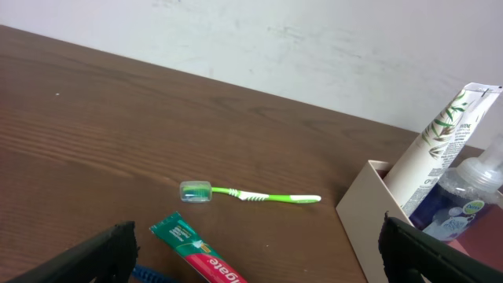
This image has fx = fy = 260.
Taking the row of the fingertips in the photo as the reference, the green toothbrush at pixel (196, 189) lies above it.
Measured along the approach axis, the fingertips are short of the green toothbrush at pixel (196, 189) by 179 millimeters.
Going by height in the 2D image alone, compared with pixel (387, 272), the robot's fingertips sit higher.
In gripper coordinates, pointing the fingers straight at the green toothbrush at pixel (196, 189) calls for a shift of 68 millimeters left and 114 millimeters down.
